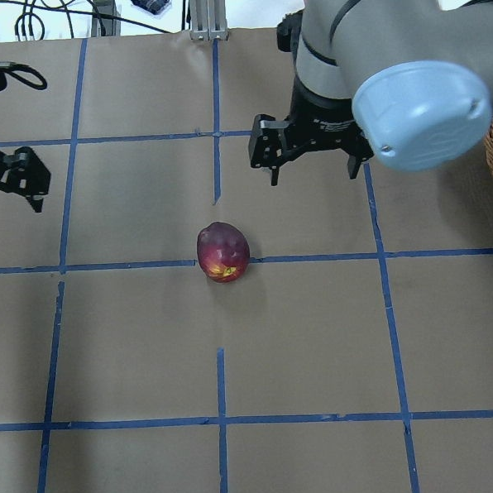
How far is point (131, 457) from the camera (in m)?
0.772
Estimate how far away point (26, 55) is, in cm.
108.5
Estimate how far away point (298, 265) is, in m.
0.871
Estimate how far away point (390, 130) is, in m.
0.362
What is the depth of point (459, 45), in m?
0.360
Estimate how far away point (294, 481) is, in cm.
74.8
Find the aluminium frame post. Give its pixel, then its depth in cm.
(208, 18), 102.6 cm
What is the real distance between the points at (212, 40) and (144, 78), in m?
0.143
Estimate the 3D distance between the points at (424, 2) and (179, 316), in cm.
56.3
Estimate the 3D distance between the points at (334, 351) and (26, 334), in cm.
45.1
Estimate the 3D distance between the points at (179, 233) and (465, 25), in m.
0.588
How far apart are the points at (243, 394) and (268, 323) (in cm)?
11.0
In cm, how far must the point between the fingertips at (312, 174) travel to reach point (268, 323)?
24.8
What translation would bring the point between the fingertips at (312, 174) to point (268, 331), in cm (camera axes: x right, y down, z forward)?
-3.5, 20.0, 15.1
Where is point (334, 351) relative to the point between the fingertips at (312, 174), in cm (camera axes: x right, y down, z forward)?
5.7, 22.8, 13.7
